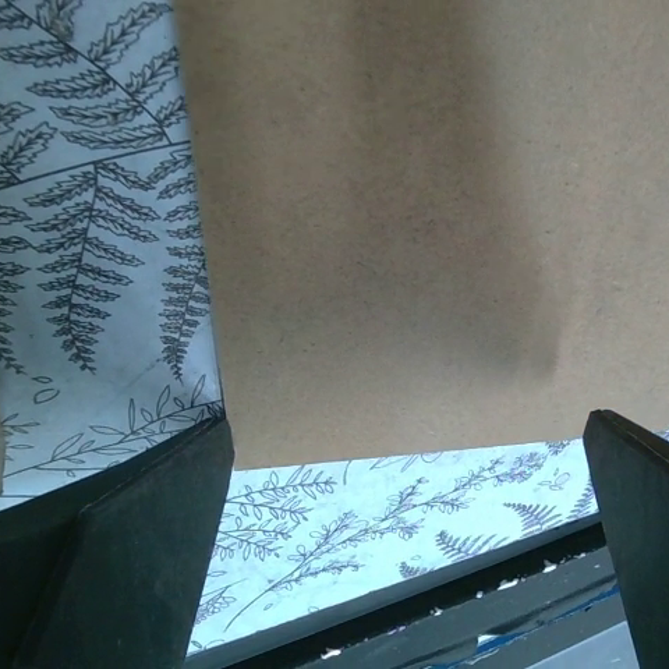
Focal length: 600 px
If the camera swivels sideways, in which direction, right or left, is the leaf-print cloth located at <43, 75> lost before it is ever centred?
Right.
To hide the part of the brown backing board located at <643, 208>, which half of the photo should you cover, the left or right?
Right.
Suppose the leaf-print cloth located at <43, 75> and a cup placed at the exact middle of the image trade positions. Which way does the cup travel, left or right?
Left.
